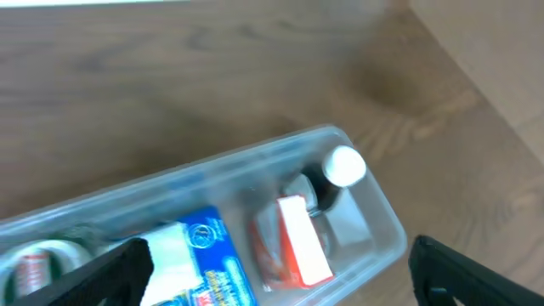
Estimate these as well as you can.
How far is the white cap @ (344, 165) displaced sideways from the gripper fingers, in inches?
Probably 2.4 in to the right.
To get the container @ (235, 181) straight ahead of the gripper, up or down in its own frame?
Move down.
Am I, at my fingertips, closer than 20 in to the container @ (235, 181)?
Yes
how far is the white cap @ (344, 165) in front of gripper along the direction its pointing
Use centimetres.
The white cap @ (344, 165) is 13.5 cm ahead.
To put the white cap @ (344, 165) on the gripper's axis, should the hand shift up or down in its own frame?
Move down.
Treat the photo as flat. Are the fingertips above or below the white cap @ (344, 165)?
The fingertips appear below the white cap @ (344, 165) in the photo.
